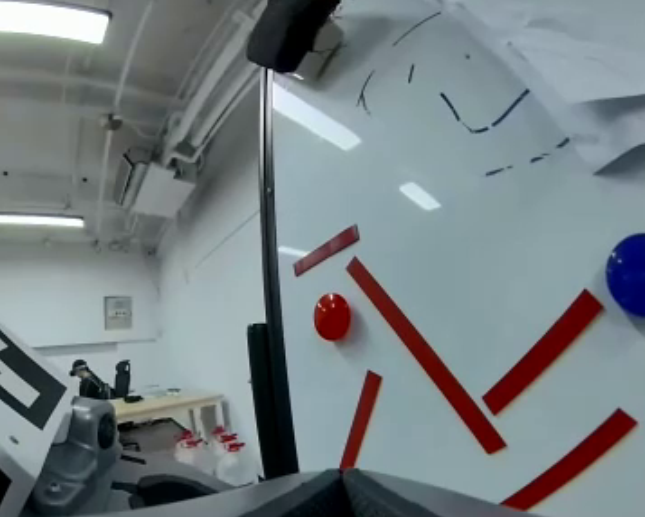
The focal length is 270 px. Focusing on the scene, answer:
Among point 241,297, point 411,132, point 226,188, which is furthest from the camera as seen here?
point 226,188

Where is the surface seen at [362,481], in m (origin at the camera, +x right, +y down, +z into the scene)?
(0.013, 0.077, 0.074)

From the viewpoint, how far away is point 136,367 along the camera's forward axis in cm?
345.9

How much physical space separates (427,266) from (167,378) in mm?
4553

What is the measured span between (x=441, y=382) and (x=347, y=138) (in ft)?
0.54

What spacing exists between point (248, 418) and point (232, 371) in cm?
42.4

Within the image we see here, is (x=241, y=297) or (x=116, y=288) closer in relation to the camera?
(x=241, y=297)

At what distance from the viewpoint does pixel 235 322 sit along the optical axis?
2.10 meters

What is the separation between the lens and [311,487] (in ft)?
0.23

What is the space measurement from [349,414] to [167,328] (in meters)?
4.27

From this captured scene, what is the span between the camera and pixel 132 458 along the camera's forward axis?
0.12 m

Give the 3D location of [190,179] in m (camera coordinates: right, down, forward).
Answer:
(-1.326, -0.840, 2.743)

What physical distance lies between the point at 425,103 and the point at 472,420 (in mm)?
169

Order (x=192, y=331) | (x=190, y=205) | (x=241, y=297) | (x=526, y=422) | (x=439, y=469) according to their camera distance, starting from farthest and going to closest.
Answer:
(x=190, y=205) > (x=192, y=331) > (x=241, y=297) > (x=439, y=469) > (x=526, y=422)

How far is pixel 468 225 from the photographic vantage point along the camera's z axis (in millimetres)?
120

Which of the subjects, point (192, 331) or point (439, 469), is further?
point (192, 331)

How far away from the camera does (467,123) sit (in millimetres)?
129

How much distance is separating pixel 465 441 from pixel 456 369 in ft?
0.12

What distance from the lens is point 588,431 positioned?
0.206ft

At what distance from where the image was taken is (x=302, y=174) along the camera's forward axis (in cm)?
22.0

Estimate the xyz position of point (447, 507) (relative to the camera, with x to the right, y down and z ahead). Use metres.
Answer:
(0.037, 0.071, 0.053)

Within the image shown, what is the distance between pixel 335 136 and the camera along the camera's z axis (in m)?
0.20

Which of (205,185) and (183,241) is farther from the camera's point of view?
(183,241)
